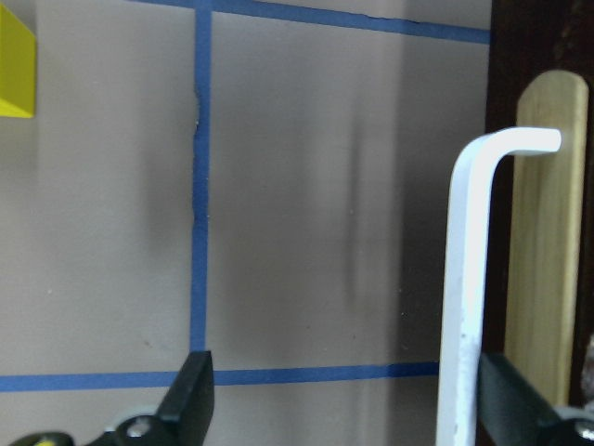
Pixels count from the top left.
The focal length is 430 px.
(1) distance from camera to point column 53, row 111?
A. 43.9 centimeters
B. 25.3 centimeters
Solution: B. 25.3 centimeters
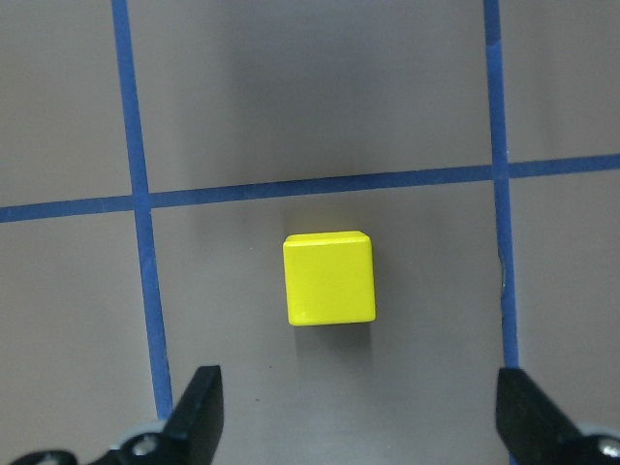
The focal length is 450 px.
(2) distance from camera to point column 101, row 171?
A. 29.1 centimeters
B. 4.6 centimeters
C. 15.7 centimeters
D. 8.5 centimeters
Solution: A. 29.1 centimeters
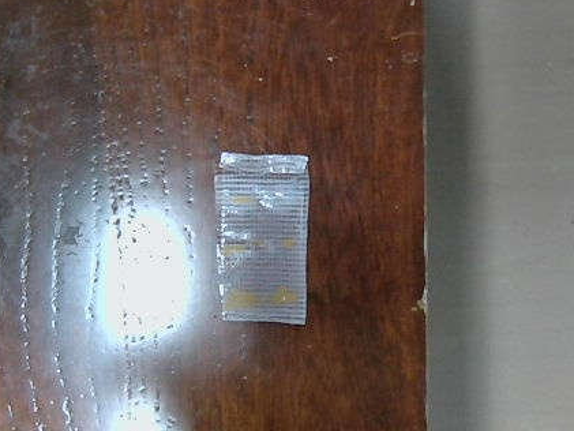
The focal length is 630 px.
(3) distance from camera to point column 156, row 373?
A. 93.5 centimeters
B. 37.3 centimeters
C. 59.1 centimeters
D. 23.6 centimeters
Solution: D. 23.6 centimeters
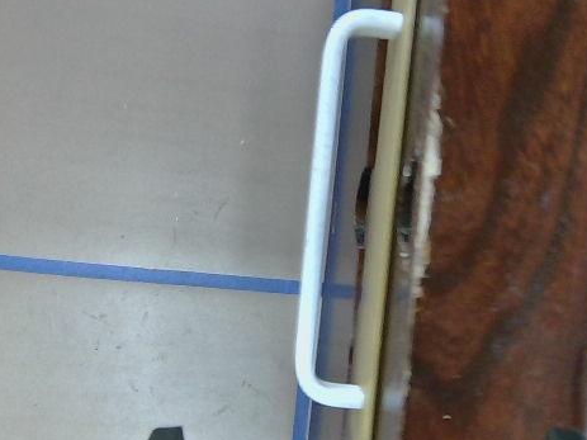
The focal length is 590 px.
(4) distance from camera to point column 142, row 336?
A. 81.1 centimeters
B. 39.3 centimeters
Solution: B. 39.3 centimeters
